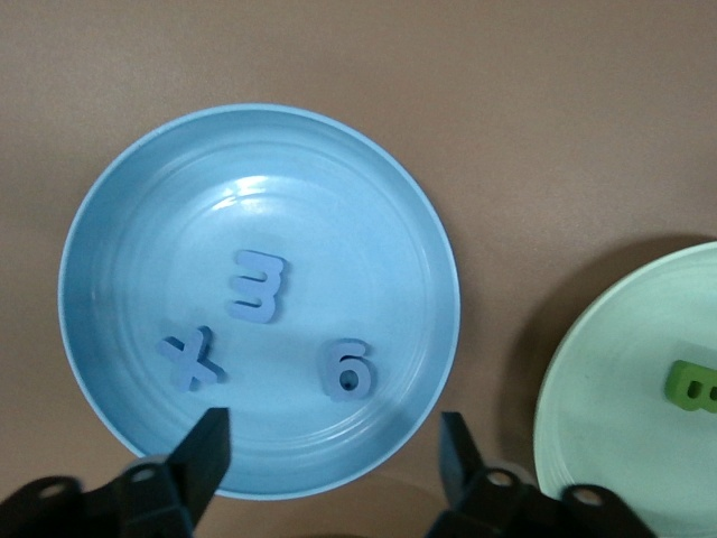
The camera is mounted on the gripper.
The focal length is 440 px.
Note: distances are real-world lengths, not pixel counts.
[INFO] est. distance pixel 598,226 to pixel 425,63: 128 mm
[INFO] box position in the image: box not found
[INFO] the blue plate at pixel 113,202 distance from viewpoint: 207 mm
